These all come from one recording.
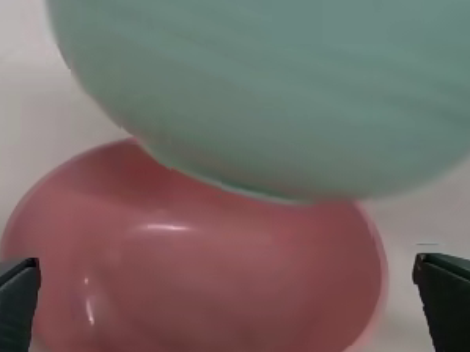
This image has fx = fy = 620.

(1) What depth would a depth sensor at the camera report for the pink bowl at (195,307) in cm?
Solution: 24.2
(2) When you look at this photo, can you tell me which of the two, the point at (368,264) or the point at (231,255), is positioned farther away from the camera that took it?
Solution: point at (231,255)
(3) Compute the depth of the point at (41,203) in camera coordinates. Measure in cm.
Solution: 23.2
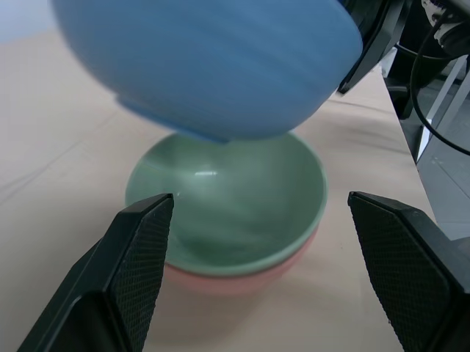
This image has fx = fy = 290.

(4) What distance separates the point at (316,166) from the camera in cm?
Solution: 20.5
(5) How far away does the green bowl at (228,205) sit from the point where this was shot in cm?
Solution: 24.0
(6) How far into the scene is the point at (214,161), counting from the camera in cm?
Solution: 25.2
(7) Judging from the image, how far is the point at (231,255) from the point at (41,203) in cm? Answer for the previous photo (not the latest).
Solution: 8.2
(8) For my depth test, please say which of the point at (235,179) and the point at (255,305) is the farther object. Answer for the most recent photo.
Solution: point at (235,179)
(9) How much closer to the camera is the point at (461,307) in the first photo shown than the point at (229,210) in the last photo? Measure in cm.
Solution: 14.7
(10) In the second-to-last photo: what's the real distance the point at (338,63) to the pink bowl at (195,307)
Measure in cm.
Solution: 14.3
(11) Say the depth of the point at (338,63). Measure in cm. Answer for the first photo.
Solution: 12.5
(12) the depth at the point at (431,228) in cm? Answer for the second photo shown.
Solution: 6.8
